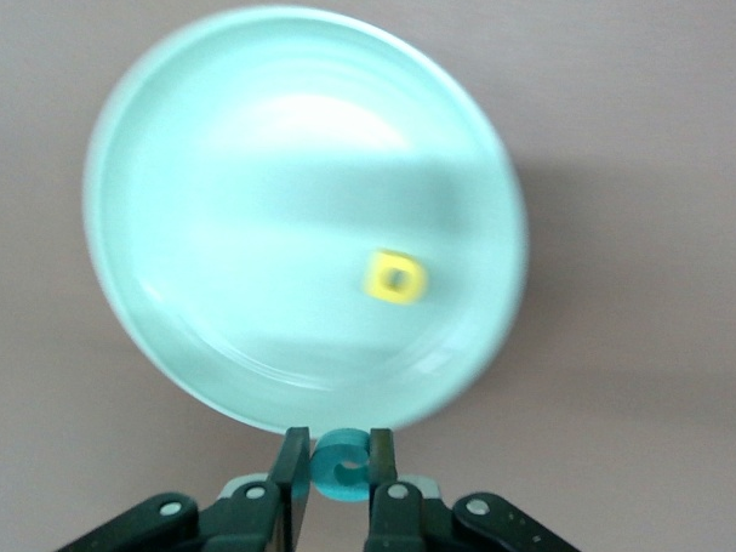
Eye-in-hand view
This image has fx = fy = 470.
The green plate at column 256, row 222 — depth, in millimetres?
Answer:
around 227 mm
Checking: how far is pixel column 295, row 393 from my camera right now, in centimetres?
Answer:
around 24.6 cm
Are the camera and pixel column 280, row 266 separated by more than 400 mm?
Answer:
no
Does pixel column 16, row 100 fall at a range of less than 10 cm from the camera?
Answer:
no
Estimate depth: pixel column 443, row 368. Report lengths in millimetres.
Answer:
around 227 mm
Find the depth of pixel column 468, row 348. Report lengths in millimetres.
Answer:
around 220 mm
